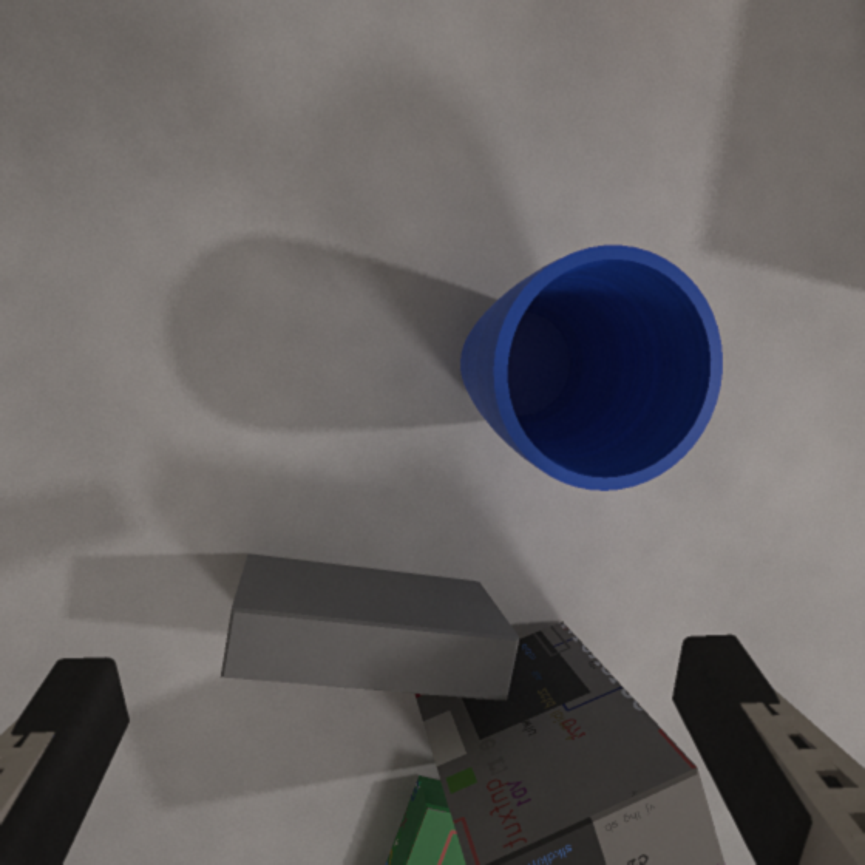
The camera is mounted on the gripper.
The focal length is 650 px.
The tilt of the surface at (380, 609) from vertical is 0°.
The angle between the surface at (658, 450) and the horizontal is 87°.
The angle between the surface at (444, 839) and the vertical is 90°.
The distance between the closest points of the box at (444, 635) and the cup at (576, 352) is 2 inches.
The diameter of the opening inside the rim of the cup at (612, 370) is 2 inches.
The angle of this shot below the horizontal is 77°.
